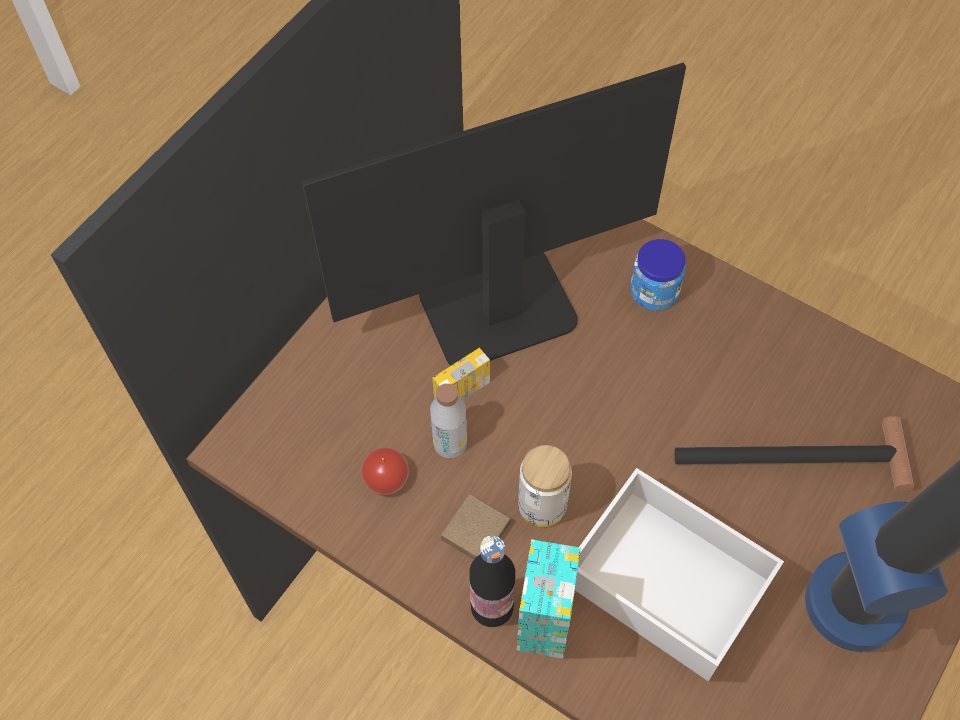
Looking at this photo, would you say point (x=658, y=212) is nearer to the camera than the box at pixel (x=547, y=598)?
no
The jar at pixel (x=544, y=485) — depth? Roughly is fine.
5 feet
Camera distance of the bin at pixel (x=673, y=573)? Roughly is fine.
6 feet
